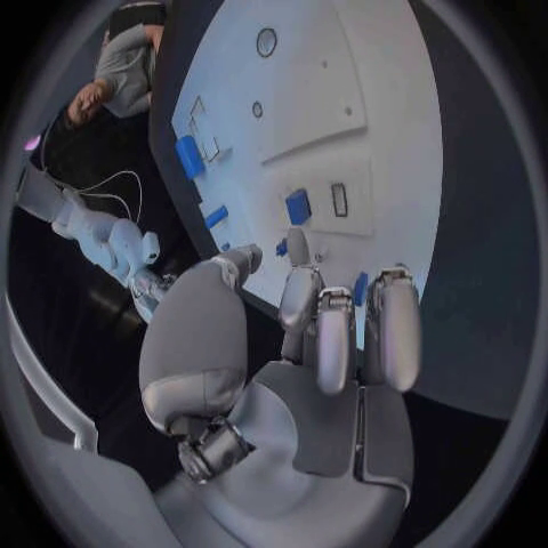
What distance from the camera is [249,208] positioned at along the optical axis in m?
0.209

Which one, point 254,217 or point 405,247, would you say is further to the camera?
point 254,217

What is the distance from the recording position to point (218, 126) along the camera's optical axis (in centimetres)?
14.6

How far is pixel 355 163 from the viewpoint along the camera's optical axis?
0.093m

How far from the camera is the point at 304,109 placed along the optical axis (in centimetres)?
9.0

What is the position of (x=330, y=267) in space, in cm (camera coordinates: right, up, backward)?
(6.4, 0.6, -17.7)

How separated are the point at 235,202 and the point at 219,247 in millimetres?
170

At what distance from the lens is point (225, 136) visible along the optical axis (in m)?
0.155

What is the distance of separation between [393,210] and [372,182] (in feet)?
0.077

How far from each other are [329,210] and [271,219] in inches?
3.36

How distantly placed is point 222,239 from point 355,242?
28.4cm

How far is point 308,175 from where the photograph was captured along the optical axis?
0.123 meters

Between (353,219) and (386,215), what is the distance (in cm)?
2.8

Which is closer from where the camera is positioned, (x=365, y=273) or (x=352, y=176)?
(x=352, y=176)

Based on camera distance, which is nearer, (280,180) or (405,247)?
(405,247)

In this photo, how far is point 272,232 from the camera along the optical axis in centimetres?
20.9

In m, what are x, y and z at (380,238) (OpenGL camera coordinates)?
(0.089, 0.025, -0.114)

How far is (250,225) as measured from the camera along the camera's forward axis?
23.2cm

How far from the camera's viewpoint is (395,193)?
87 millimetres

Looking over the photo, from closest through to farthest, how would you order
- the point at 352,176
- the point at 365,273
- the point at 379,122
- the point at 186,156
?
the point at 379,122 < the point at 352,176 < the point at 365,273 < the point at 186,156

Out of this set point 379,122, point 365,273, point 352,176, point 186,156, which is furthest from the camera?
point 186,156

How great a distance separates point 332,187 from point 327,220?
2.7 centimetres

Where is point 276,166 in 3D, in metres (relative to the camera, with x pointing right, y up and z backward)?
(0.001, 0.087, -0.143)
